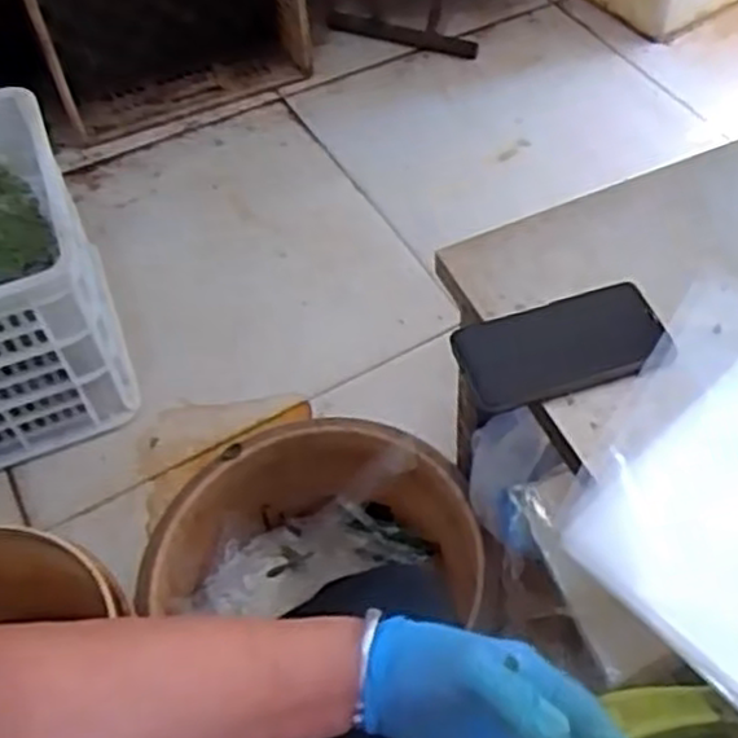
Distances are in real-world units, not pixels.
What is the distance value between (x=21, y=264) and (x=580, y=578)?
66.1 centimetres

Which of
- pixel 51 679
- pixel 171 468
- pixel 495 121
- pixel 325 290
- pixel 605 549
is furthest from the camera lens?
pixel 495 121

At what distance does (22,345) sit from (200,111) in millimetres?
625

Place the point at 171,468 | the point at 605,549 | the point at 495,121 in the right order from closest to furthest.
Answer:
the point at 605,549 < the point at 171,468 < the point at 495,121

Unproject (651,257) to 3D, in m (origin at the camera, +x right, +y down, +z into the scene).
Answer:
(0.225, -0.088, 0.675)

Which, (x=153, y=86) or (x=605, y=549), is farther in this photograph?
(x=153, y=86)

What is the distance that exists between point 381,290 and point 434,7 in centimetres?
67.3

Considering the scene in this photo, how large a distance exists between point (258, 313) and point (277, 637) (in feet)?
2.640

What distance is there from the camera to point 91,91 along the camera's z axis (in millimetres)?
1446

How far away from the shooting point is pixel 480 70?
4.935 ft

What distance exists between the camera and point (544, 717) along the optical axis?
1.422 feet

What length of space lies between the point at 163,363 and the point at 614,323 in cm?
73.3

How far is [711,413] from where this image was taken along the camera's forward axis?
0.591 m

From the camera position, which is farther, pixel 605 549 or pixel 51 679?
pixel 605 549

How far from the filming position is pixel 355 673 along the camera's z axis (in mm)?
478

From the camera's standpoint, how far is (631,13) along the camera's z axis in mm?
1611

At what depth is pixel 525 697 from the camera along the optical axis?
43.8 centimetres

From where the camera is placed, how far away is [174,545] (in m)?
0.935

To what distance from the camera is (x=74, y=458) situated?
1.128 m

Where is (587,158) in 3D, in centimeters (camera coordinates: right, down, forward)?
(36.3, -35.0, 141.3)

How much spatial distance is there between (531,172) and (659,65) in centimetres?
39.9

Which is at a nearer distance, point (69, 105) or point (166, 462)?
point (166, 462)

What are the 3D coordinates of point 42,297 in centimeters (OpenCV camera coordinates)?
(-32.5, -7.5, 92.8)
